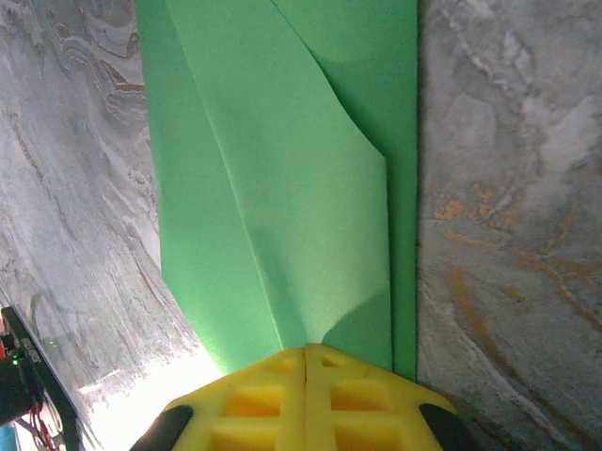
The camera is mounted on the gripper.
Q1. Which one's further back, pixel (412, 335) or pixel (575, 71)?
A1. Pixel (412, 335) lies farther out.

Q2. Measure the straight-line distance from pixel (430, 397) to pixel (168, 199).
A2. approx 101mm

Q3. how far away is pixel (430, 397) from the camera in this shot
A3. Its depth is about 65mm.

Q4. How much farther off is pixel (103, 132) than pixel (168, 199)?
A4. Around 27mm deeper.

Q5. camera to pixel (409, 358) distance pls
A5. Approximately 75mm.

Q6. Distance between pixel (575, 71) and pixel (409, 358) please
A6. The distance is about 57mm.

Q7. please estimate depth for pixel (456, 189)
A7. About 63mm.

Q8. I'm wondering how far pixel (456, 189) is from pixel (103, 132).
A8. The distance is about 147mm.

